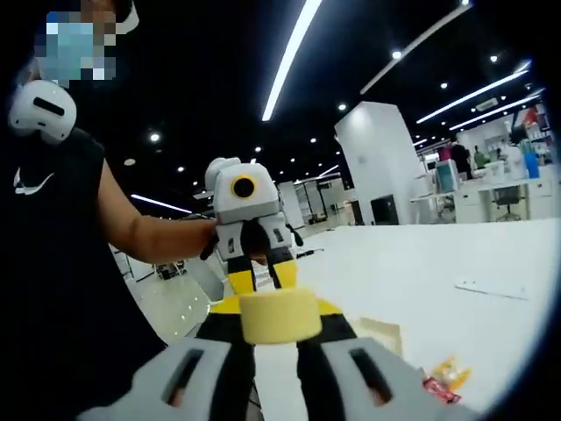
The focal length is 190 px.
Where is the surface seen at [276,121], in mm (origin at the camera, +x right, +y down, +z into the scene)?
(-7, -1712, 3055)

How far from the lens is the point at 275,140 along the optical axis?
379.3 cm

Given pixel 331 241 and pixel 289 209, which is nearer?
pixel 331 241

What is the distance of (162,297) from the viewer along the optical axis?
3232 mm

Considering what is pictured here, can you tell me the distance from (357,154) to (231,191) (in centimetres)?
347.2

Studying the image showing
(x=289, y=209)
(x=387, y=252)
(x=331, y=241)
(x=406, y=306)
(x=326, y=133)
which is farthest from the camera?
(x=289, y=209)

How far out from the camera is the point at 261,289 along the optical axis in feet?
2.802

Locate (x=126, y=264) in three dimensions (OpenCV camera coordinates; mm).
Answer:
(-4038, 1314, 3611)

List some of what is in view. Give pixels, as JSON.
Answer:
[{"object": "pale yellow container", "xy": [280, 316]}]

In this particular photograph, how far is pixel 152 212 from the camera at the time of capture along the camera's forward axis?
508.0cm

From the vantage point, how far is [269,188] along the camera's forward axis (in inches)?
8.09

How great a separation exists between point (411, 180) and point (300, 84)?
93.58 inches

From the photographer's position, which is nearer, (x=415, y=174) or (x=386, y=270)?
(x=386, y=270)

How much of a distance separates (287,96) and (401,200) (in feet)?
7.881

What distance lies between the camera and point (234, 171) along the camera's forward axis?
197 millimetres

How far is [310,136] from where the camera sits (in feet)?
12.746

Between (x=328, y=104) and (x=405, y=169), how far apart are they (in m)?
1.747

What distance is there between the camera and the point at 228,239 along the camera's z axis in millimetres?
196
